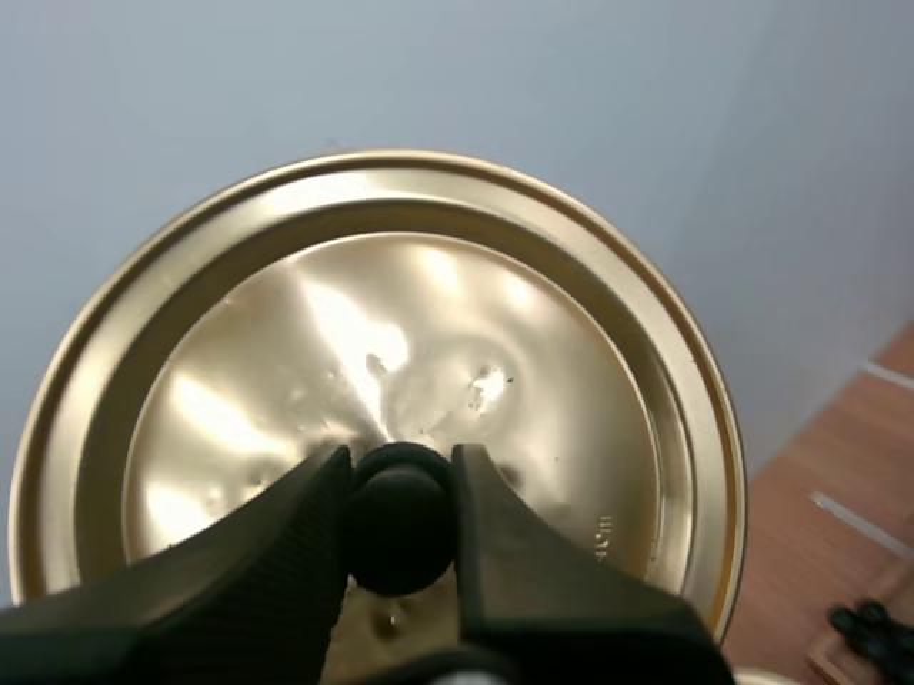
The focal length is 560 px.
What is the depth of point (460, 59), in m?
0.30
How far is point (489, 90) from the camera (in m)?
0.32
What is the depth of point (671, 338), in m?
0.15
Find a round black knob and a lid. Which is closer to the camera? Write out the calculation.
Round black knob: pixel (397, 528), depth ≈ 11.4 cm
Lid: pixel (363, 300), depth ≈ 15.6 cm
Comparison: 11.4 < 15.6
Closer: round black knob
